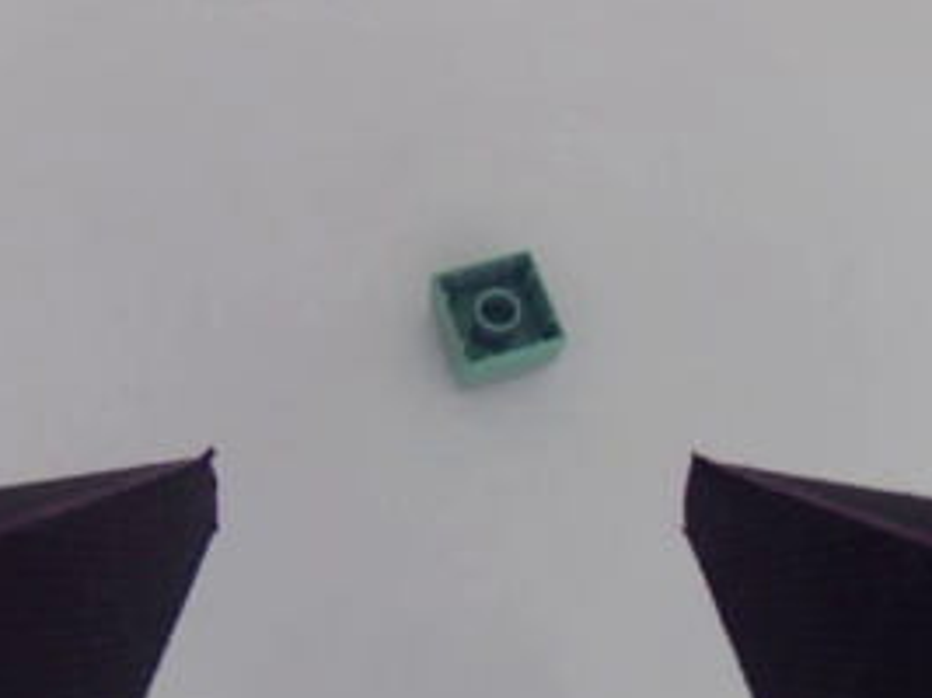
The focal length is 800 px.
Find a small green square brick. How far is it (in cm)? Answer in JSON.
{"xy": [504, 343], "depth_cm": 23.7}
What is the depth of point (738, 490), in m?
0.092
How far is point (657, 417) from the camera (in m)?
0.244
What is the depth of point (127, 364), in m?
0.240
